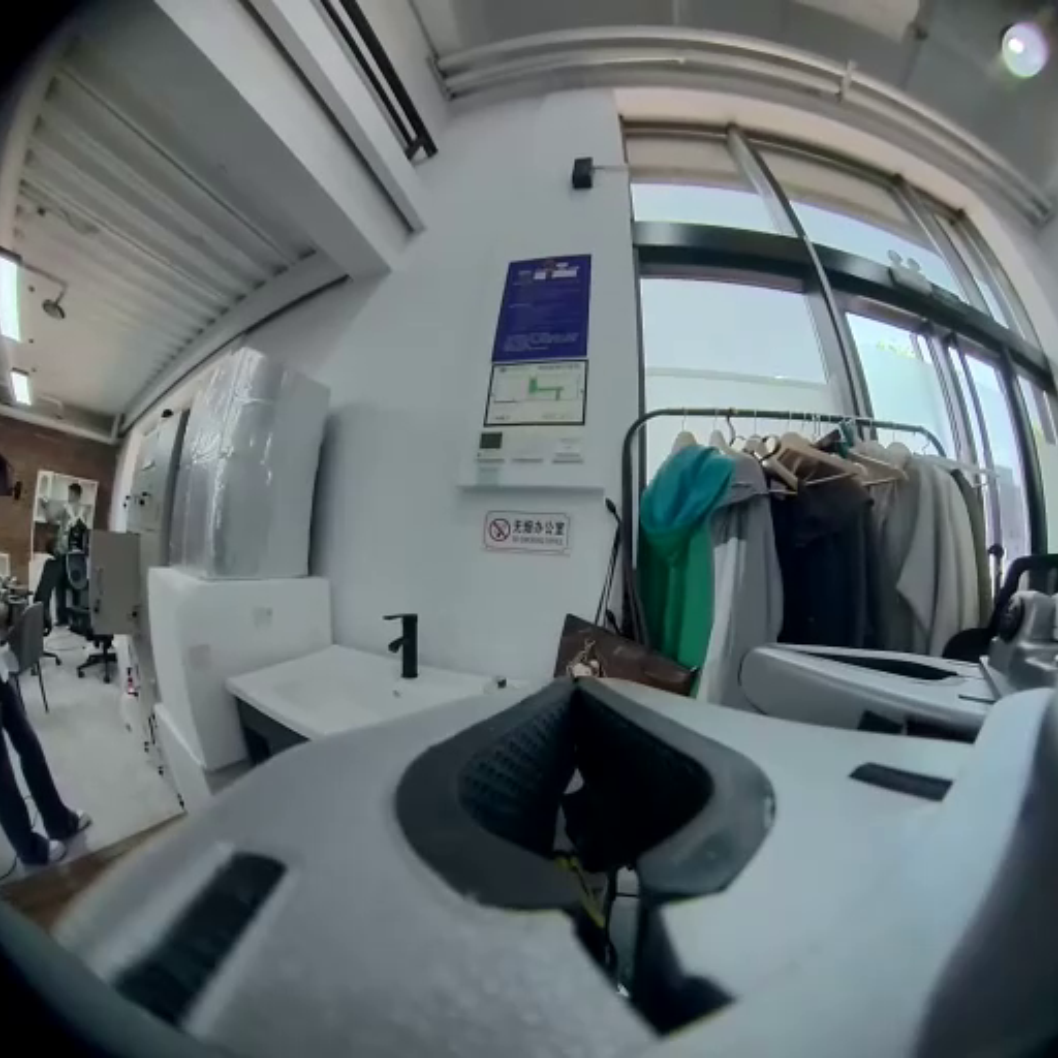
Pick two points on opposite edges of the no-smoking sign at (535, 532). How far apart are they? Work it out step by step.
Physical span ≈ 24.4 cm
Endpoints: (484, 532), (569, 532)
Span in pixels = 569 - 484 = 85 px
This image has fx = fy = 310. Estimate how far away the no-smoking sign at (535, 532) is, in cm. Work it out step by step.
Depth = focal length * physical span / span in pixels = 310 * 24.4 / 85 = 89.0 cm
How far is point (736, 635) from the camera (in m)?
0.486
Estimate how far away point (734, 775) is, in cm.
4.7
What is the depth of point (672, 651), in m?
0.658
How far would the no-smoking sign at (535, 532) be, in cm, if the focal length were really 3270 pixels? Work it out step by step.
Depth = focal length * physical span / span in pixels = 3270 * 24.4 / 85 = 938.7 cm
